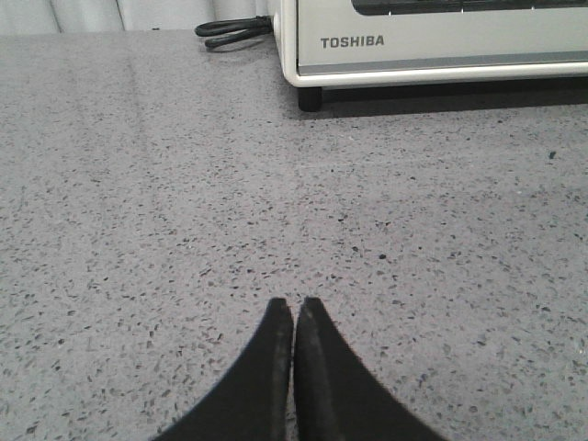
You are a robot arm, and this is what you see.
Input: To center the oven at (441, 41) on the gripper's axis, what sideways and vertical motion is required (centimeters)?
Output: Right 9.4 centimeters and up 6.6 centimeters.
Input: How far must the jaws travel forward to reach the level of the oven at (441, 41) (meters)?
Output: ~0.200 meters.
